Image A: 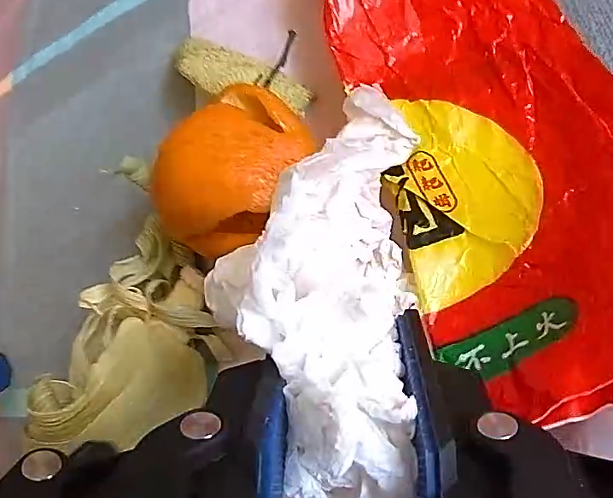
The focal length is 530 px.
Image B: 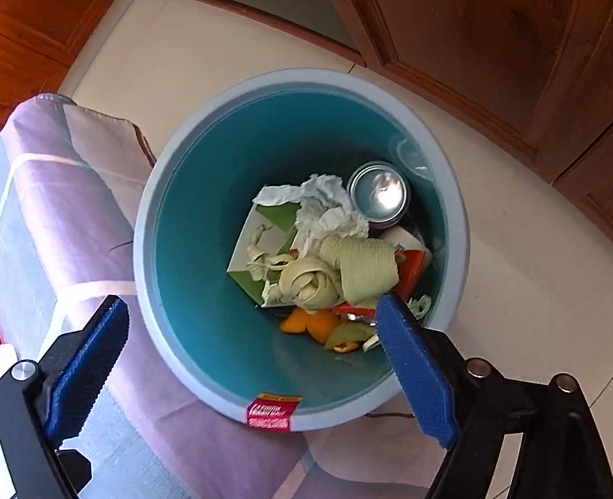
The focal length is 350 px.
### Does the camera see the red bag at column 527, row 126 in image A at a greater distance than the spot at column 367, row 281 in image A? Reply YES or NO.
YES

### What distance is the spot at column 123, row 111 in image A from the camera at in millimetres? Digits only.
241

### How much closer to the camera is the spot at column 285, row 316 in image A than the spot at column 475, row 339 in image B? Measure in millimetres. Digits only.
431

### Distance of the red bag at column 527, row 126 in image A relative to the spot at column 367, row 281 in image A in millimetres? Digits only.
68

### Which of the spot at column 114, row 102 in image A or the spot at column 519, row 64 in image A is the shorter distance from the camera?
spot at column 519, row 64 in image A

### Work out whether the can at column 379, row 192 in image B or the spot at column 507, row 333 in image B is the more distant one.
spot at column 507, row 333 in image B

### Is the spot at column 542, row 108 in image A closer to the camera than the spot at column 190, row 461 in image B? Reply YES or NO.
YES

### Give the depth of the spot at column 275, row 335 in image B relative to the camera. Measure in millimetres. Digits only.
344

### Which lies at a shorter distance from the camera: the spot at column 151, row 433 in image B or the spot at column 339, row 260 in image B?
spot at column 151, row 433 in image B

